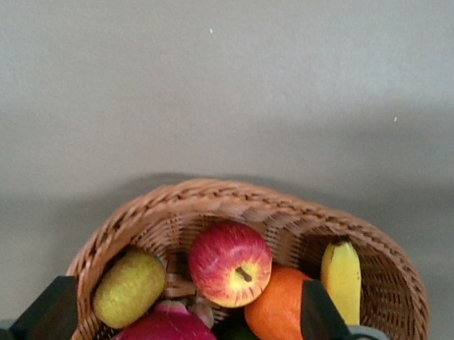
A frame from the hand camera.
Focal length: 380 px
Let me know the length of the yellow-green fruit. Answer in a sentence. It's 0.067 m long.
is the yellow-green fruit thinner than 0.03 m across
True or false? false
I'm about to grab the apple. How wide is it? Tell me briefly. About 0.073 m, judging by the image.
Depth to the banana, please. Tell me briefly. Roughly 0.344 m from the viewpoint.
